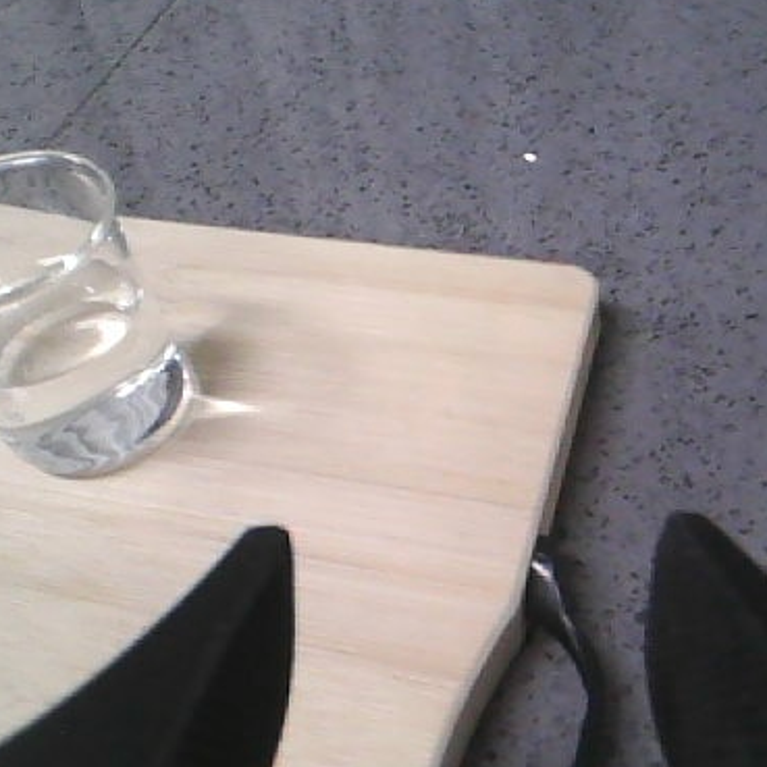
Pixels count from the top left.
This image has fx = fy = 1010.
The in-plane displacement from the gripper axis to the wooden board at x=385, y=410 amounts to 2.2cm left and 3.4cm down.
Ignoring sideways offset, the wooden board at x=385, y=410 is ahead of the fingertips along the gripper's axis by 11.8cm.
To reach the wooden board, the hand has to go left.
